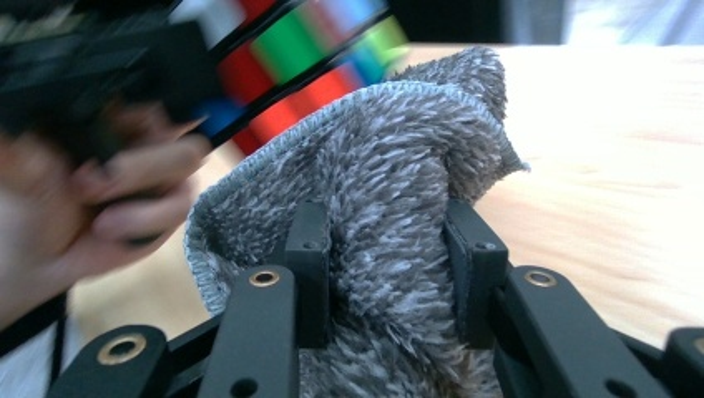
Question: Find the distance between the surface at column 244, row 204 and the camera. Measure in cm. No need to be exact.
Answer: Roughly 10 centimetres

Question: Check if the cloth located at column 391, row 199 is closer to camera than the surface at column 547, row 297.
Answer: No

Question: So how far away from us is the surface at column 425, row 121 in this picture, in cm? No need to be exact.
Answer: Roughly 9 centimetres

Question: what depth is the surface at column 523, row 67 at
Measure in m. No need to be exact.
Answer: Roughly 0.45 metres

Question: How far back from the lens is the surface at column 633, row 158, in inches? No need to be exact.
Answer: Roughly 11 inches

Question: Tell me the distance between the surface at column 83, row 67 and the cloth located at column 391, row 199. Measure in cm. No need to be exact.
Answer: Roughly 10 centimetres

